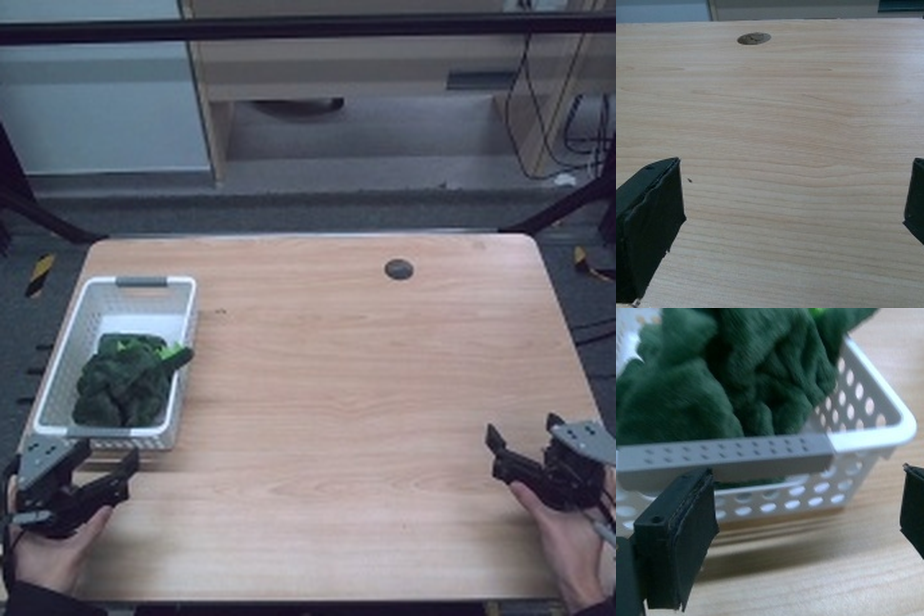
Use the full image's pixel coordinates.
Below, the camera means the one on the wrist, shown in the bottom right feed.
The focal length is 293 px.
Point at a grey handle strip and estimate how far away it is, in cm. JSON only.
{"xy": [722, 462], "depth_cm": 10.7}
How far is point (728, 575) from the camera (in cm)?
15.4
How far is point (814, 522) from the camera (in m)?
0.181
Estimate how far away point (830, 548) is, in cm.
17.1
